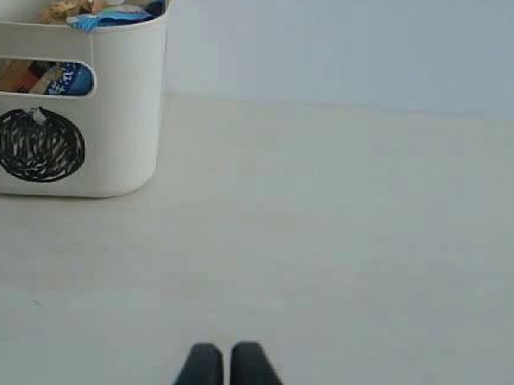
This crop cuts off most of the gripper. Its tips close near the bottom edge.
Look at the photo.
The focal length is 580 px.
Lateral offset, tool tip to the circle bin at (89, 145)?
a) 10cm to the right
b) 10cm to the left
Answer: b)
